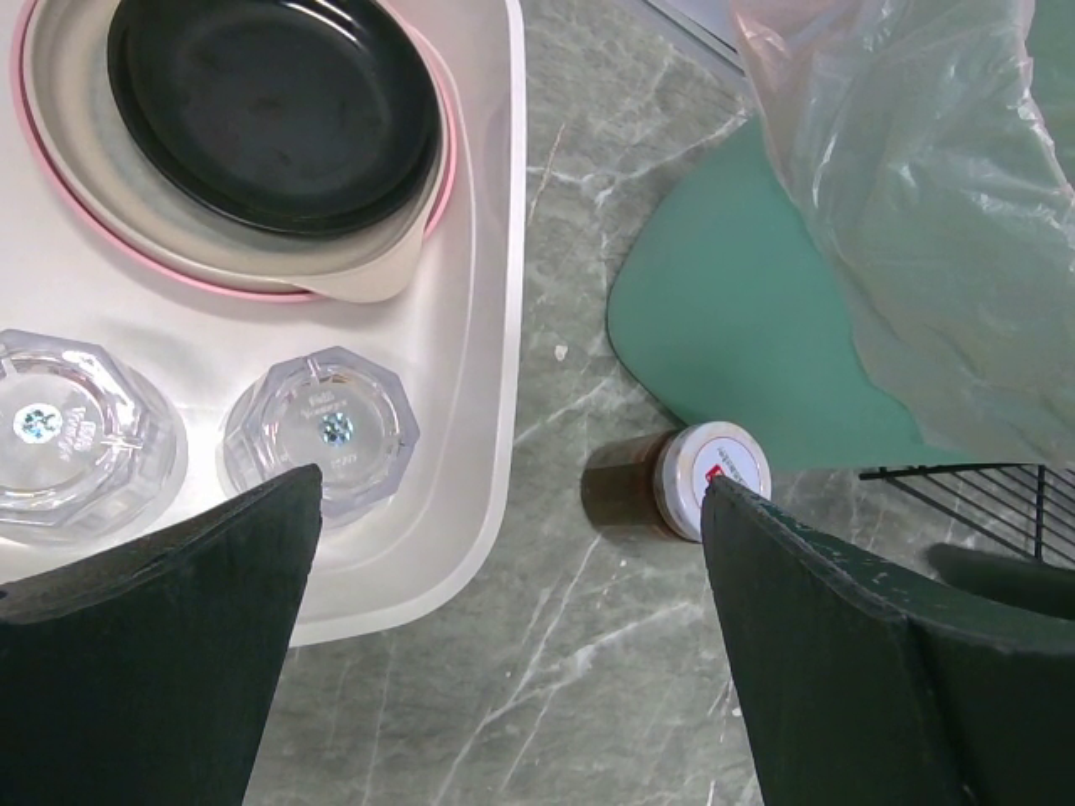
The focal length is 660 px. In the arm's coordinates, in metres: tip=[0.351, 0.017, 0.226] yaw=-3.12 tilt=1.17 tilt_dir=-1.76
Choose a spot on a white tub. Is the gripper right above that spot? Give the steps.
White tub: at (390, 570)
Spot straight below the gripper: (345, 526)
Error right in the image ≈ 0.018 m
Error up in the image ≈ -0.021 m
Image right, in the arm's axes = (cos(yaw), sin(yaw)) = (cos(-3.12), sin(-3.12)) = (-1.000, -0.022)
Image up, in the arm's axes = (-sin(yaw), cos(yaw)) = (0.022, -1.000)
Move = error right * image right + error up * image up = 0.018 * (-1.000, -0.022) + (-0.021) * (0.022, -1.000) = (-0.018, 0.021) m
Goal = tip + move = (0.351, 0.017) + (-0.018, 0.021) = (0.333, 0.038) m
Length of the move = sqrt((-0.018)^2 + 0.021^2) = 0.028 m
Lined up (within 0.02 m)? 0.028 >= 0.02, so no
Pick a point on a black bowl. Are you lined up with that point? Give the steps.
Black bowl: at (289, 113)
Spot straight below the gripper: (345, 526)
Error right in the image ≈ -0.049 m
Error up in the image ≈ 0.199 m
Image right, in the arm's axes = (cos(yaw), sin(yaw)) = (cos(-3.12), sin(-3.12)) = (-1.000, -0.022)
Image up, in the arm's axes = (-sin(yaw), cos(yaw)) = (0.022, -1.000)
Move = error right * image right + error up * image up = -0.049 * (-1.000, -0.022) + 0.199 * (0.022, -1.000) = (0.053, -0.198) m
Goal = tip + move = (0.351, 0.017) + (0.053, -0.198) = (0.404, -0.181) m
Length of the move = sqrt(0.053^2 + (-0.198)^2) = 0.205 m
Lined up (within 0.02 m)? 0.205 >= 0.02, so no
